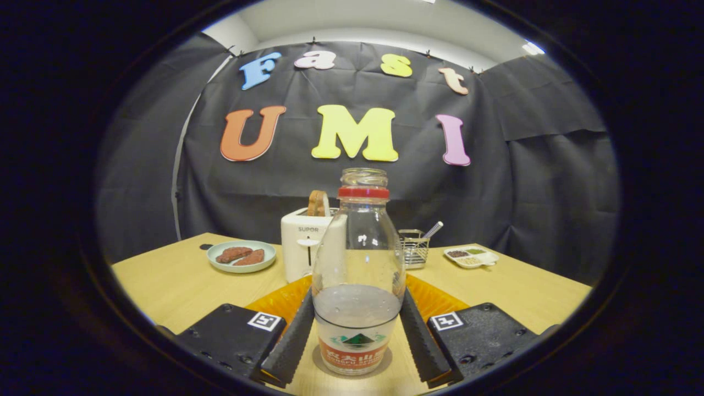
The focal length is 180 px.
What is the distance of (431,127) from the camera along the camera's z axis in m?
0.704

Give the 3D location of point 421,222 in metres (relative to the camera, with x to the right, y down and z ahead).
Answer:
(0.260, 0.082, 0.697)

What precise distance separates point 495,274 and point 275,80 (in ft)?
4.165

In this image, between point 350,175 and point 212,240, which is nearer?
point 350,175

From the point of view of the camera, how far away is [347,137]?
0.668 meters

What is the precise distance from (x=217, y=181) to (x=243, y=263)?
1.689 ft

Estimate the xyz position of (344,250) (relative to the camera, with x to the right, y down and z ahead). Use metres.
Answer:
(-0.007, 0.028, 0.093)

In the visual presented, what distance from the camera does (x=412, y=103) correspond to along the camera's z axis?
705 millimetres

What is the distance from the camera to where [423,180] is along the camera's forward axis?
69.2 cm

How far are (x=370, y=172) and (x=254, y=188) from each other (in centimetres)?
67.2

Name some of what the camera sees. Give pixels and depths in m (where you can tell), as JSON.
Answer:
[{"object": "pale wooden table", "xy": [176, 286]}, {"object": "red neck ring", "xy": [364, 193]}, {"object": "white toaster", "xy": [302, 250], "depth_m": 0.279}, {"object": "orange ribbed coaster", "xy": [280, 300], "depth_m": 0.089}]

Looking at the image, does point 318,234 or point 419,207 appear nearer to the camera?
point 318,234

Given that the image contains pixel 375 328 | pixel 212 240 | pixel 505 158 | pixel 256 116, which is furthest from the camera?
pixel 505 158

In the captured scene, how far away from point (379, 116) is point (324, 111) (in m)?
0.239

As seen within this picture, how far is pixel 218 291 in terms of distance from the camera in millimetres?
224

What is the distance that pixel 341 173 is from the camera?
662 mm

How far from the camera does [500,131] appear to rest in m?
0.738

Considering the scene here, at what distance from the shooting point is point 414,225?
69.4cm
